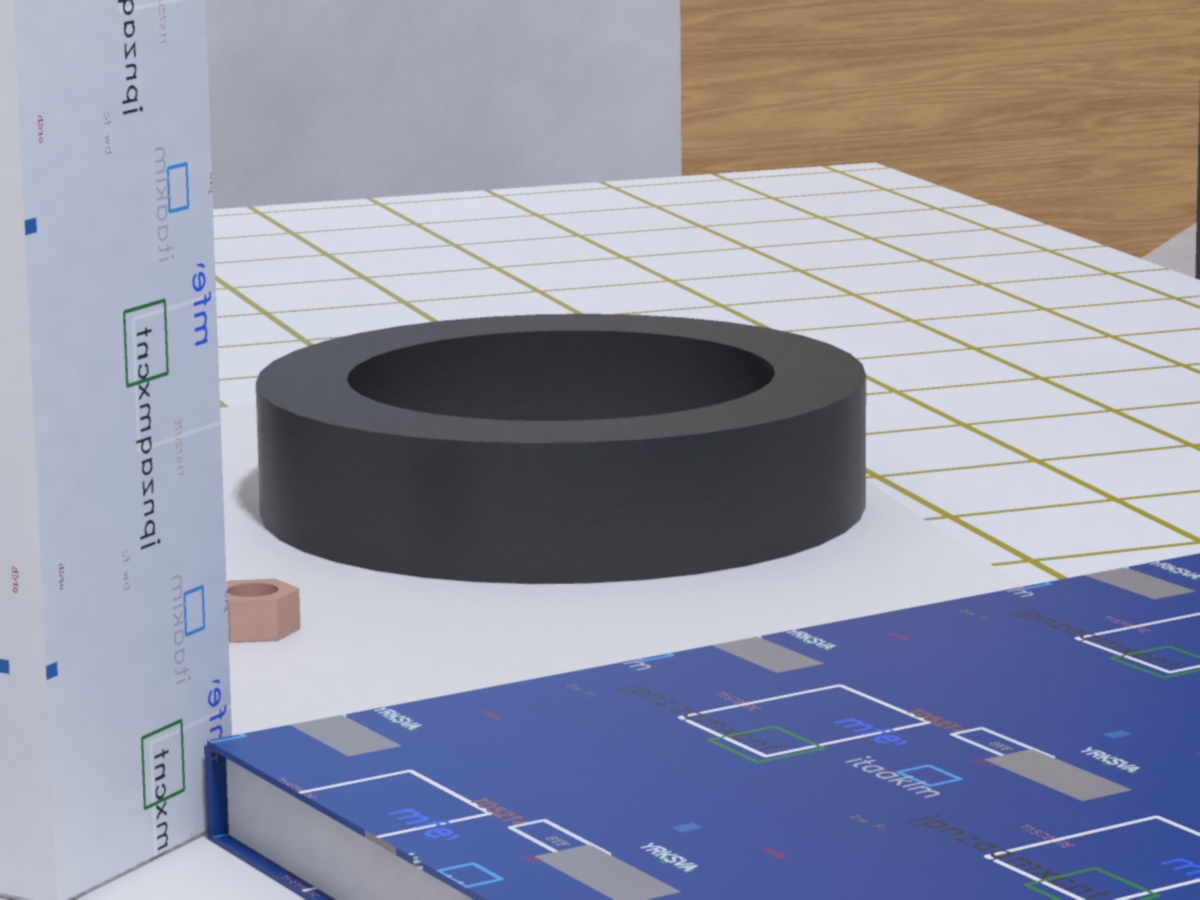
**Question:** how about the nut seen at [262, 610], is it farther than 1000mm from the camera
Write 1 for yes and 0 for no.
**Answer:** 0

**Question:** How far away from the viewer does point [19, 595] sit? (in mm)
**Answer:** Approximately 484mm.

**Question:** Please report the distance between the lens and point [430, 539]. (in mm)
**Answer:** Approximately 644mm.

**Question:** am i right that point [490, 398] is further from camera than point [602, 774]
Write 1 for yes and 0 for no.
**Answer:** 1

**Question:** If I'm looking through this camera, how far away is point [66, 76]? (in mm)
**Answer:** Approximately 475mm.

